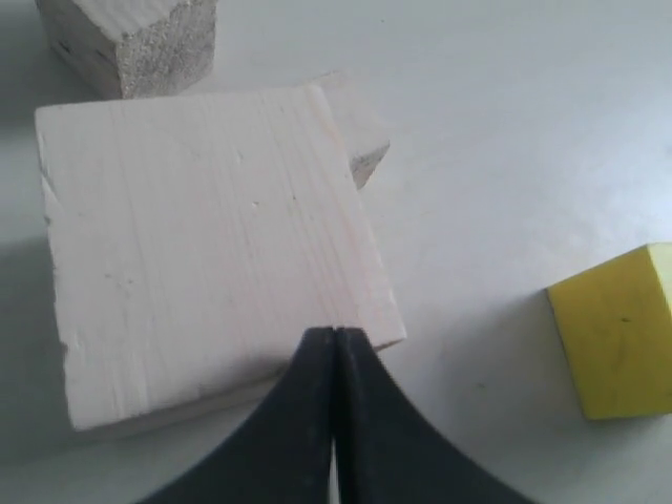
<question>What's the straight distance from the spot at pixel (239, 420) over to the spot at pixel (145, 299) in centimetres? Number only.</question>
<answer>8.7</answer>
<question>Can you tell how much farther the camera is from the spot at pixel (507, 160) than from the spot at pixel (239, 420) in centimetres? Number only.</question>
<answer>8.3</answer>
<question>Judge whether the spot at pixel (204, 448) lies more than 30 cm away from the camera. Yes or no?</question>
<answer>No.</answer>
<question>How far into the scene is the spot at pixel (145, 299), counting from the camera in centimetres? Number only.</question>
<answer>12.0</answer>
<question>The spot at pixel (247, 110) — depth in centimetres? Number only.</question>
<answer>14.7</answer>
<question>Given 55 cm, is the spot at pixel (373, 188) nearer the camera than that? Yes or no?</question>
<answer>Yes.</answer>
